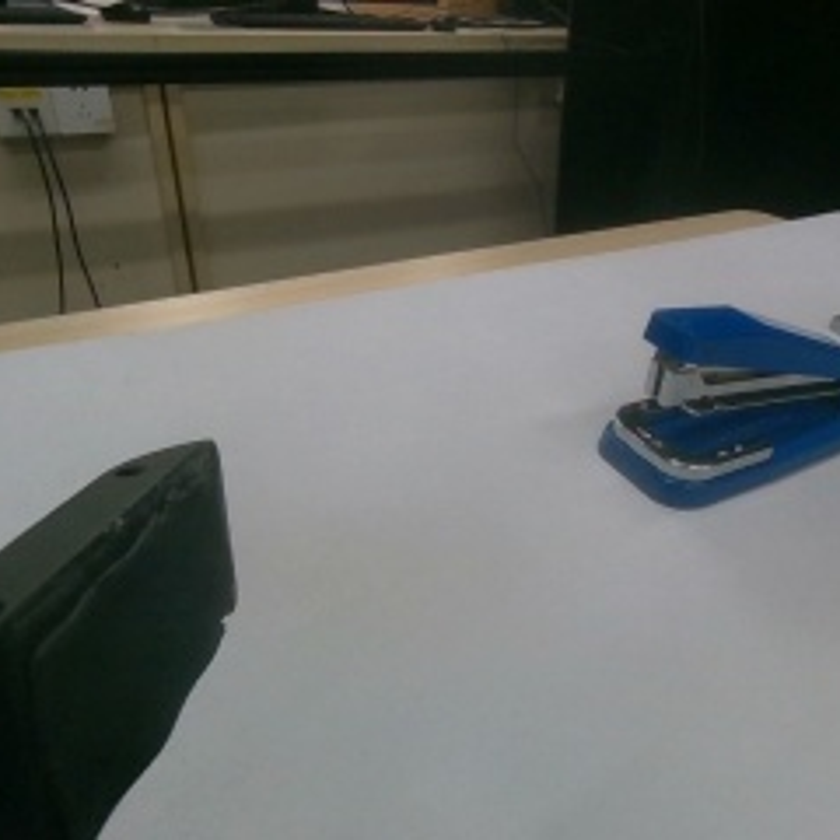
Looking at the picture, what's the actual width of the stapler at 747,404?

The stapler at 747,404 has a width of 7.3 centimeters.

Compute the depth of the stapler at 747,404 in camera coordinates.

The z-distance from the camera to the stapler at 747,404 is 30.5 centimeters.

